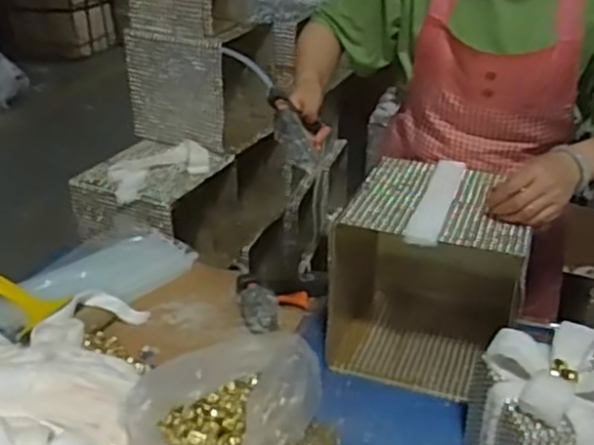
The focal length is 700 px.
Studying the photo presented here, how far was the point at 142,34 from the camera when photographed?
5.468ft

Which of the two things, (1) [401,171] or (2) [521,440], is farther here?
(1) [401,171]

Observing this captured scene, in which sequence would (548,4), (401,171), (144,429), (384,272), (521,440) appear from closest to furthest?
1. (521,440)
2. (144,429)
3. (548,4)
4. (401,171)
5. (384,272)

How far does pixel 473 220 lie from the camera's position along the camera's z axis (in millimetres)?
989

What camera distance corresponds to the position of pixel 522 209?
3.083 feet

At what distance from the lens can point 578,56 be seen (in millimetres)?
1039

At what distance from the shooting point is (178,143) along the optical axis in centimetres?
166.9

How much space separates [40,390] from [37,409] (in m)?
0.03

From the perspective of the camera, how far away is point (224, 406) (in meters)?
0.94

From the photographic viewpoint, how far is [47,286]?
118.0cm

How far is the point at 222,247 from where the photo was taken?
1723 mm

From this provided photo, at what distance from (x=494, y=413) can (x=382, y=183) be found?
0.41 meters

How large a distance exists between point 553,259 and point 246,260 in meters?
0.80

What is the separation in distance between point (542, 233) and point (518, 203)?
363 millimetres

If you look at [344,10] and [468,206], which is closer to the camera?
[468,206]

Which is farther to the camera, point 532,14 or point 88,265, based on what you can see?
point 88,265

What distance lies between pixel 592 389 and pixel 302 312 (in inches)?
20.97

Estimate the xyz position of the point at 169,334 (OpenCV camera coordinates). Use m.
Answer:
(-0.209, 0.183, 1.160)

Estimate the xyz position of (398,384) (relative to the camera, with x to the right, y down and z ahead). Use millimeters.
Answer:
(155, 249, 1068)

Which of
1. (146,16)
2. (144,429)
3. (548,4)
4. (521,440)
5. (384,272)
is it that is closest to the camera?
(521,440)

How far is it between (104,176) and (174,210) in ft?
0.60

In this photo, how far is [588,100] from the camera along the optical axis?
110.6 centimetres

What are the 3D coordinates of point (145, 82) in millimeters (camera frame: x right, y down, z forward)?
(-364, -337, 1701)
